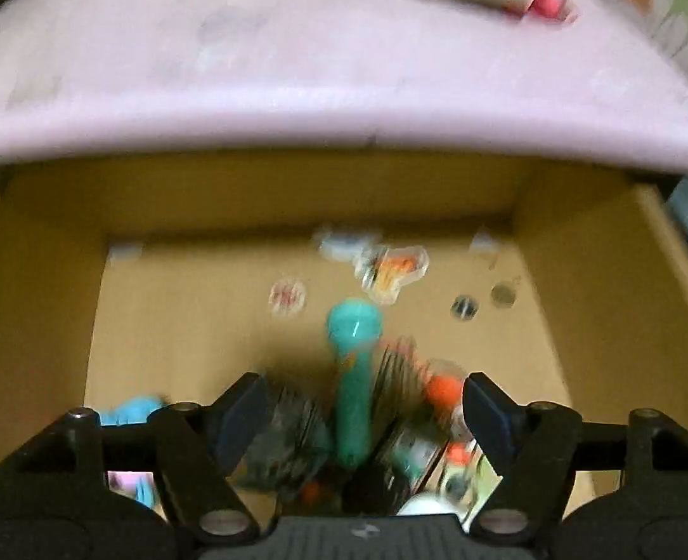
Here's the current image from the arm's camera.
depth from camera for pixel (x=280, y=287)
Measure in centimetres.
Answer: about 34.3 centimetres
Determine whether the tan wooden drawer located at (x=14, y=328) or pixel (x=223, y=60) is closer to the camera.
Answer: pixel (x=223, y=60)
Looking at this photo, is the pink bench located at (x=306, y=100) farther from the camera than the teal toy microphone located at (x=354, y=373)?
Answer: no
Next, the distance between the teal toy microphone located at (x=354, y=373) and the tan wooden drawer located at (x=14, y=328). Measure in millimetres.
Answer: about 203 millimetres
